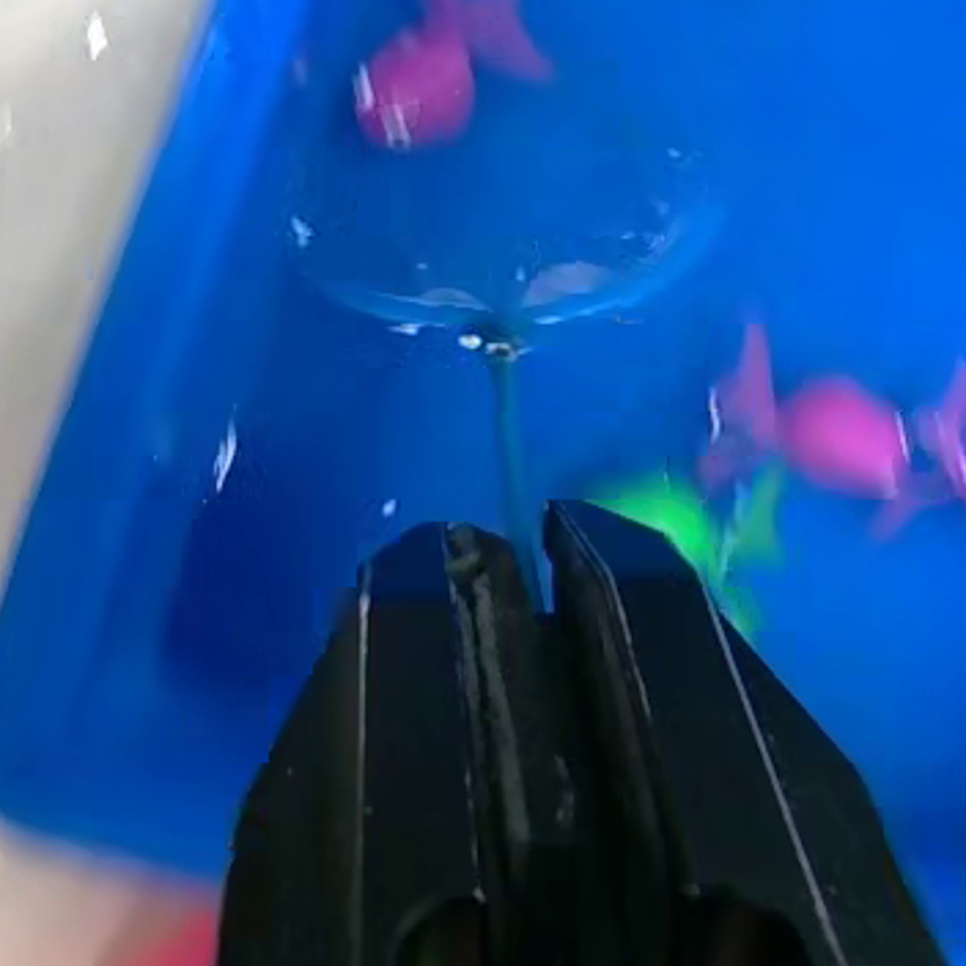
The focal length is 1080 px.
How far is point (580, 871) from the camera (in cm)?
6.1
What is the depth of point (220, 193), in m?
0.148
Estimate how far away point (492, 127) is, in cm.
18.1
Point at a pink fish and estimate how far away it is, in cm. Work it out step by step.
Pixel: (418, 83)
Edges: (358, 68), (516, 14)
Size in the image = sqrt((516 - 358)^2 + (68 - 14)^2) = 167 px
True size ≈ 2.9 cm
Distance = focal length * true size / size in the image = 1080 * 2.9 / 167 = 18.8 cm
